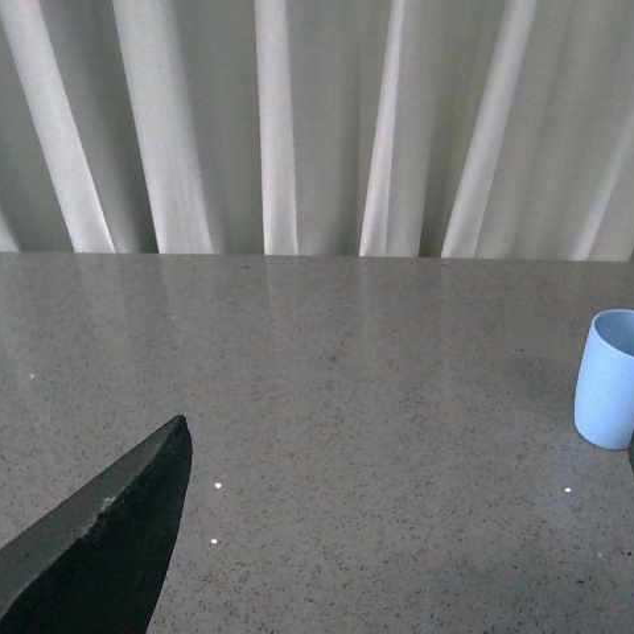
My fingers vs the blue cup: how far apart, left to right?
From here, 18.8 cm to the right.
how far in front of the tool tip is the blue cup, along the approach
About 24.7 cm along the axis.
